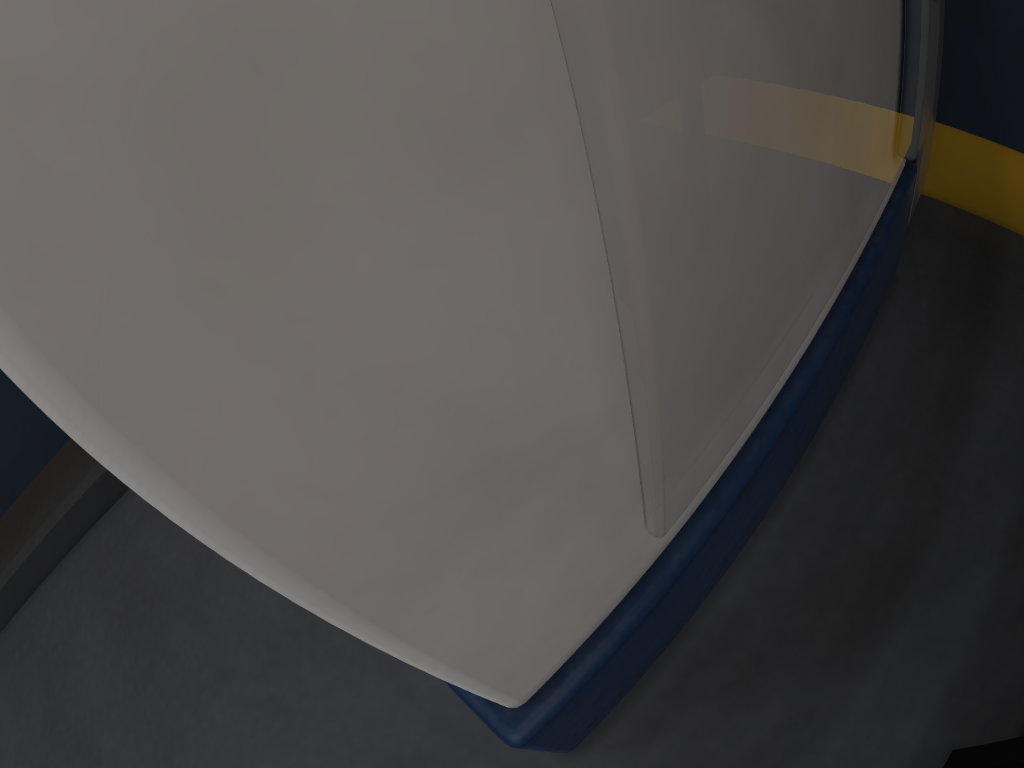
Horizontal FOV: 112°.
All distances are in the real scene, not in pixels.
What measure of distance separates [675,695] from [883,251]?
1.38 metres

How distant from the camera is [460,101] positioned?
0.25m

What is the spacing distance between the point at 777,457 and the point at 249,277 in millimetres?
1138

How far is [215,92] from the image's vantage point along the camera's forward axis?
16.6cm

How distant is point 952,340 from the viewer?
1543 millimetres

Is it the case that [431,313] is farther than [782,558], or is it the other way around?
[782,558]

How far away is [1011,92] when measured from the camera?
4.474 feet

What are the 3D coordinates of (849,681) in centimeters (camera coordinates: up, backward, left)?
(-76.9, -100.5, -87.3)

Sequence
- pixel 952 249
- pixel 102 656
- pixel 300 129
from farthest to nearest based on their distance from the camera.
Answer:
pixel 952 249 > pixel 102 656 > pixel 300 129

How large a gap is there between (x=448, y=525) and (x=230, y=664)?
5.499 feet

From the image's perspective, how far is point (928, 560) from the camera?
1.12 metres

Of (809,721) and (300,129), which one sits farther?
(809,721)

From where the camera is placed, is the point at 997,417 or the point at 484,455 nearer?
the point at 484,455

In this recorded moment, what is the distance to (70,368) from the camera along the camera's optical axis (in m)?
0.17

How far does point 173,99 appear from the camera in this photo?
15.6 centimetres

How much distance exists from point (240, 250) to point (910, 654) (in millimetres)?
1615

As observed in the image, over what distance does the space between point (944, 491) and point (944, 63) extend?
2035 millimetres

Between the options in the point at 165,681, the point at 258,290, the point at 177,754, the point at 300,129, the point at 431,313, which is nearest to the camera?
the point at 300,129

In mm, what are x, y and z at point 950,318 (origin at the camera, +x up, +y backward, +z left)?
(268, -1607, -1793)

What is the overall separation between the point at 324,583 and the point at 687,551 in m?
0.72

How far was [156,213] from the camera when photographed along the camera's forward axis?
0.17 meters

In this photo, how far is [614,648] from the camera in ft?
2.62

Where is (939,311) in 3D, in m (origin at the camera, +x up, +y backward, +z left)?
(0.299, -1.646, -1.763)
